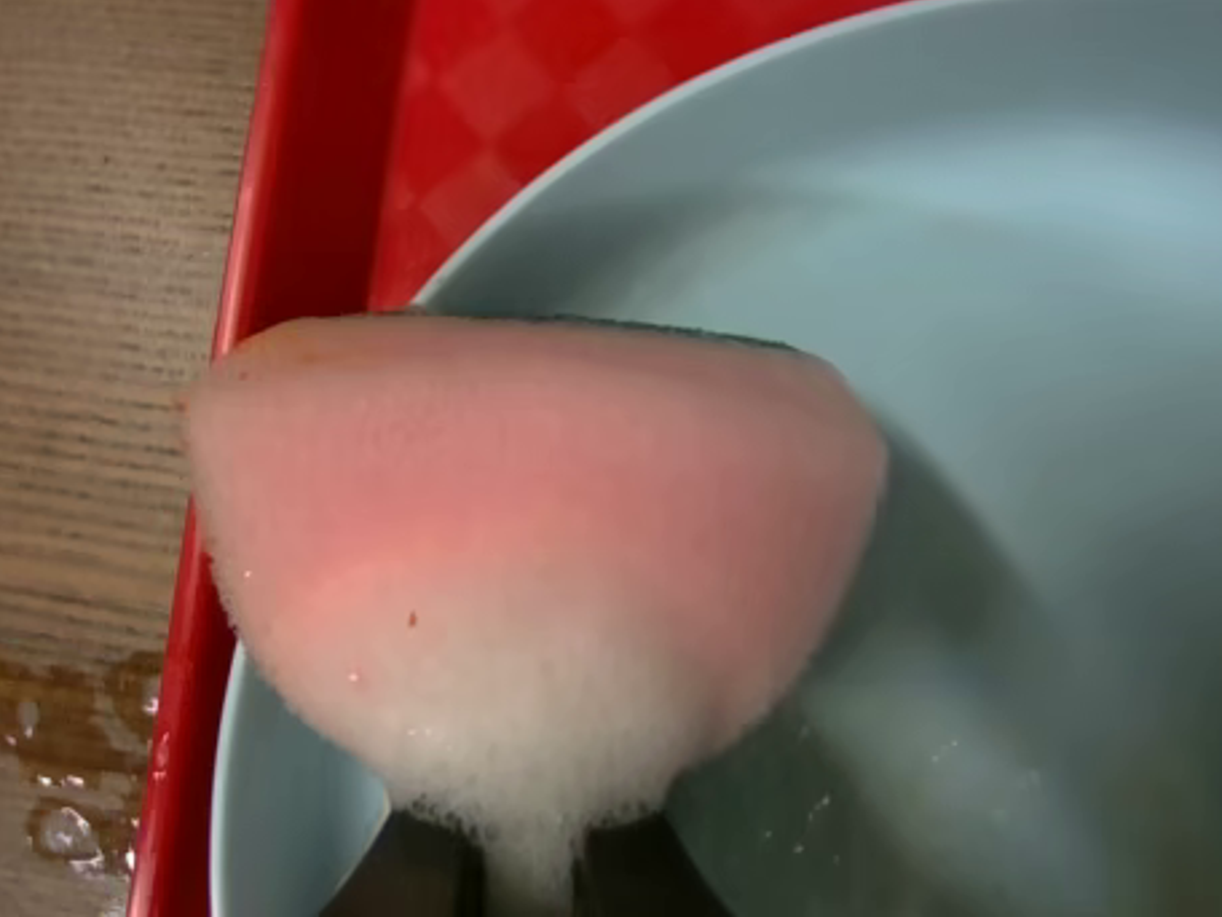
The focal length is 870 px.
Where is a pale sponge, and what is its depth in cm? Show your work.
Position in the image: (537, 513)
Opposite edges: (344, 320), (750, 726)
Span in the image = √((750 - 344)² + (726 - 320)²) = 574 px
Actual span ≈ 5.5 cm
Distance from the camera = focal length · actual span / span in the image = 870 · 5.5 / 574 = 8.3 cm
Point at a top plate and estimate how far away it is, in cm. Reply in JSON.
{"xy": [1025, 191], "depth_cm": 10.4}
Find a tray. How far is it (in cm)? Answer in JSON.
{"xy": [459, 60], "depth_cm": 12.3}
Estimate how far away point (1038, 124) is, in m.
0.099
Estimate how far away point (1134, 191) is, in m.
0.102
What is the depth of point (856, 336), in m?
0.109
